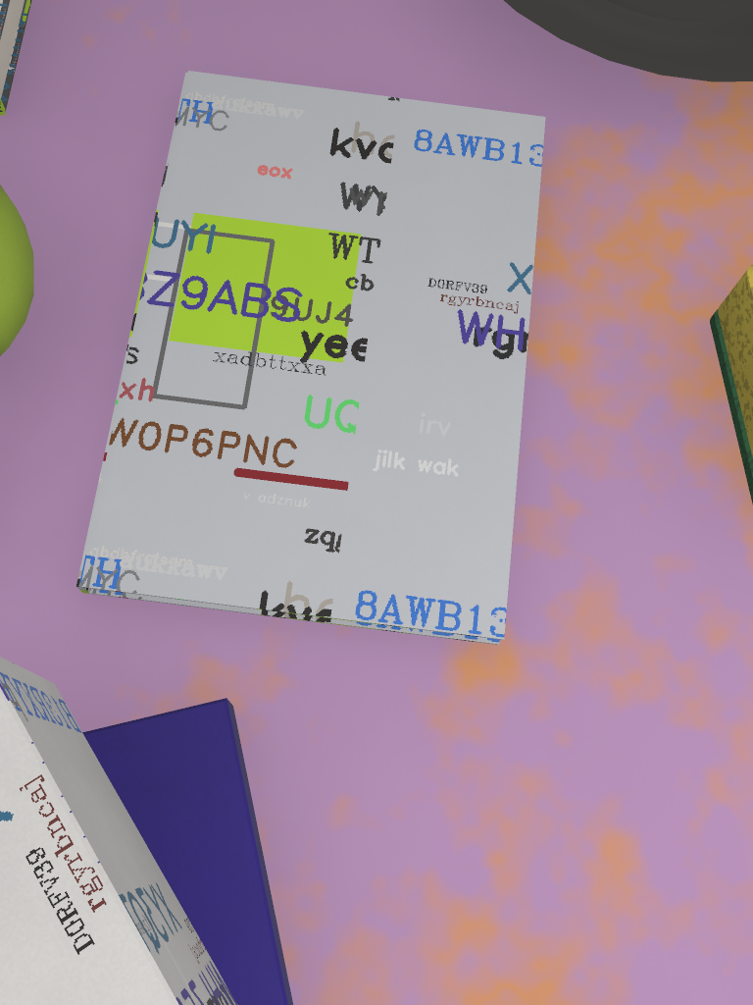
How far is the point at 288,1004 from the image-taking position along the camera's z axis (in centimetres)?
24.0

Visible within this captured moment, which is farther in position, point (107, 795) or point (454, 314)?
point (454, 314)

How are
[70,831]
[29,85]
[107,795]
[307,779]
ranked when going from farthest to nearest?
1. [29,85]
2. [307,779]
3. [107,795]
4. [70,831]

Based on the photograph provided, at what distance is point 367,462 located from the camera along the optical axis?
0.291 metres

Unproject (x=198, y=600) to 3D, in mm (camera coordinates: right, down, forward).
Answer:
(-49, 27, 276)

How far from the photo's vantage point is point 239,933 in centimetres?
24.1

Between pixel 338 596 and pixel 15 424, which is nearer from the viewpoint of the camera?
pixel 338 596

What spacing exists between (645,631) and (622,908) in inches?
2.94

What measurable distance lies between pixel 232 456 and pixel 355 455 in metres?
0.035

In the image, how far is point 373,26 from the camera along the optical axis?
1.143ft

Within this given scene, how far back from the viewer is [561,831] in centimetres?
27.1

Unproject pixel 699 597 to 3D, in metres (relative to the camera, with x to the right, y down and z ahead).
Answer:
(0.094, 0.027, 0.293)

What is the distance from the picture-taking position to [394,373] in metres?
0.299

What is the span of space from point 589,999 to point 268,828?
0.093 metres

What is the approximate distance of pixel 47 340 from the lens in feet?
1.009

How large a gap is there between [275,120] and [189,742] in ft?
0.644

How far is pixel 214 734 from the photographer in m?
0.255
